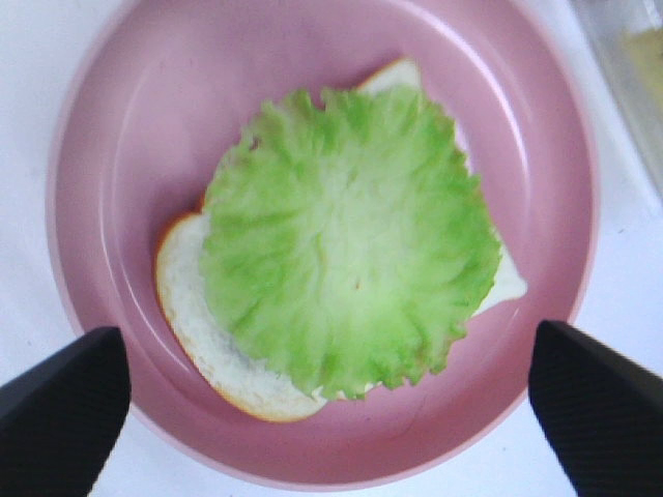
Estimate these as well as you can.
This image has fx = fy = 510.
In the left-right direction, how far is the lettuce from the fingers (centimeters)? right: 0.9
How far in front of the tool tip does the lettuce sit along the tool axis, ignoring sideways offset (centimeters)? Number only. 7.9
